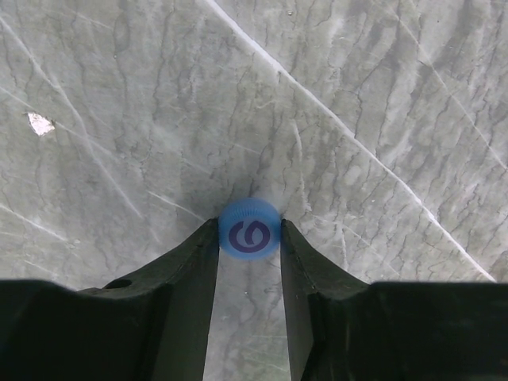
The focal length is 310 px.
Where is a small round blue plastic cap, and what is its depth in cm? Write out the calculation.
Pixel: (249, 221)
Opposite edges: (250, 198), (250, 259)
Size in the image = 259 - 198 = 61 px
True size: about 2.9 cm
Distance from the camera = focal length * true size / size in the image = 310 * 2.9 / 61 = 14.7 cm
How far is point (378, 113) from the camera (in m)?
0.132
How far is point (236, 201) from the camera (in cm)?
14.6
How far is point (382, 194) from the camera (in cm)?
15.2
